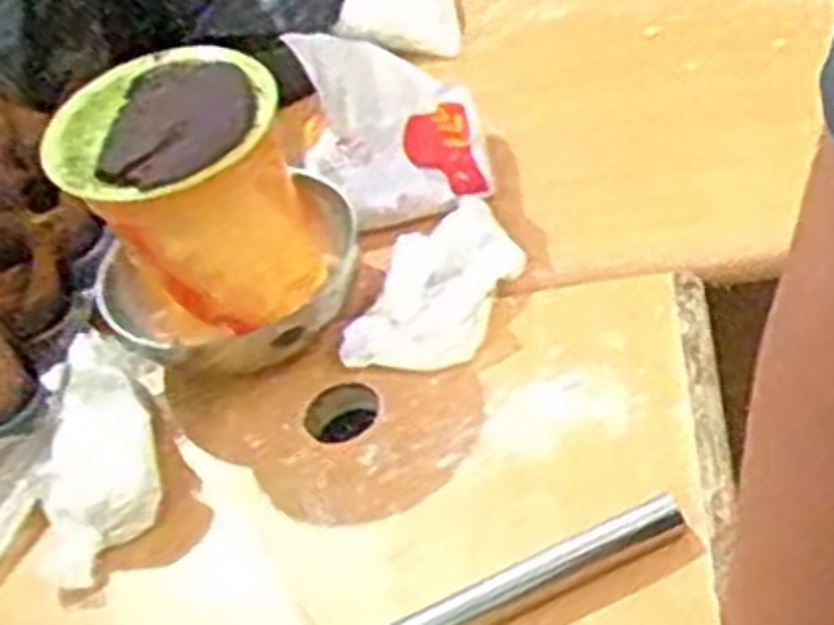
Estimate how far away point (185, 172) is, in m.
0.74
